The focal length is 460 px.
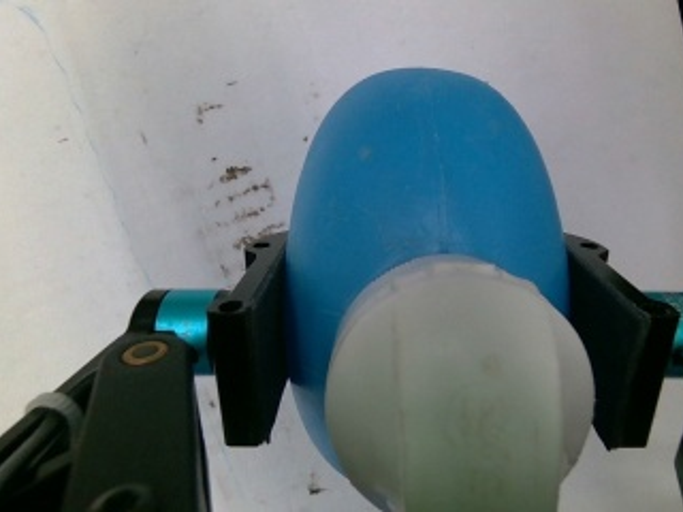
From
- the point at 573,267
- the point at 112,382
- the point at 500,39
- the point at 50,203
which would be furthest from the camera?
the point at 50,203

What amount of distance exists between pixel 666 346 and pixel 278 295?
70 mm

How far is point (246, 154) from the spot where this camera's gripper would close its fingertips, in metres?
0.155

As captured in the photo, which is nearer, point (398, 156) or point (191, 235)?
point (398, 156)

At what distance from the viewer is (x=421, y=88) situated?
0.313 feet

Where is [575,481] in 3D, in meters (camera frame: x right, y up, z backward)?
(0.136, -0.131, -0.258)

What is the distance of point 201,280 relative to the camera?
0.819ft

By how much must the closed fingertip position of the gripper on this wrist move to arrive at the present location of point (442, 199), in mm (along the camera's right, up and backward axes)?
(-1, 18, 30)

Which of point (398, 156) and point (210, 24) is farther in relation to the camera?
point (210, 24)

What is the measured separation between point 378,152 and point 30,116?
22.7 centimetres

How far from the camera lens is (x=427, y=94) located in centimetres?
9.4

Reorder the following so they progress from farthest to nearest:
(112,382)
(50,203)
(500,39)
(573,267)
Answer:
(50,203), (500,39), (573,267), (112,382)

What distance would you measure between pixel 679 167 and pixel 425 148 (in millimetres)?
219

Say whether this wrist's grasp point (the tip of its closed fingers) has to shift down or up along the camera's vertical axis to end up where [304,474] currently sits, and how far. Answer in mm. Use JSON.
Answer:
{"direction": "down", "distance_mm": 116}

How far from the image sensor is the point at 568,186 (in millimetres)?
234

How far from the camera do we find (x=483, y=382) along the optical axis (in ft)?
0.180

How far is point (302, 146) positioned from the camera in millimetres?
238

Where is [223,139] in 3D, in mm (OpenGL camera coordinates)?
(-59, 59, -239)

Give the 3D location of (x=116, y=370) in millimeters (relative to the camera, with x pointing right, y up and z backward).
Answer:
(-32, -17, -70)

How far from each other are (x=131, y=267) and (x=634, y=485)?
31.0cm

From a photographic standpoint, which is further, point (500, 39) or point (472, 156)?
point (500, 39)

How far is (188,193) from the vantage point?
243mm

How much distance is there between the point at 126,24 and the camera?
0.765 ft

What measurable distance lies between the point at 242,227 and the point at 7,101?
129 millimetres

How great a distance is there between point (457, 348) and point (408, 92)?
0.193 feet

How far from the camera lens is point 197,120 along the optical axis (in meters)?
0.238

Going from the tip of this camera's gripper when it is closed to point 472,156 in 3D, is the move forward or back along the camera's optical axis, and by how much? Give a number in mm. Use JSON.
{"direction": "back", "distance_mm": 25}
